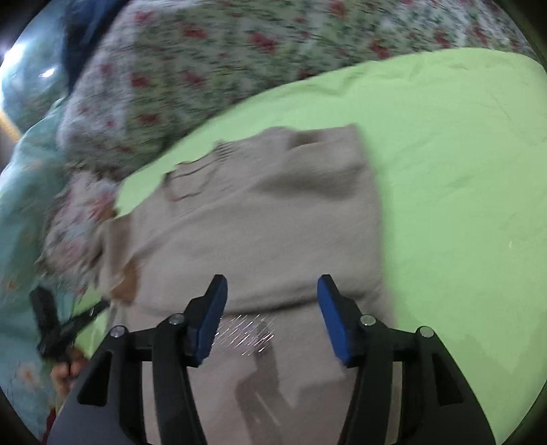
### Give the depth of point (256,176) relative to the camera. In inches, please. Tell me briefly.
Looking through the camera, point (256,176) is about 10.1 in away.

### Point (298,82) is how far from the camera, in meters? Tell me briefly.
The camera is separated from point (298,82) by 0.298 m.

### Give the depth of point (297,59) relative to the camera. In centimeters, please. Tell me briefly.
In camera coordinates, point (297,59) has a depth of 26.9 cm.

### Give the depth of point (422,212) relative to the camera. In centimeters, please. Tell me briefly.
In this image, the depth of point (422,212) is roughly 14.3 cm.

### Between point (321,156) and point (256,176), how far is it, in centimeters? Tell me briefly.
The segment joining point (256,176) and point (321,156) has a length of 9.1 cm.

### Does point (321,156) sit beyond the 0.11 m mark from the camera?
yep

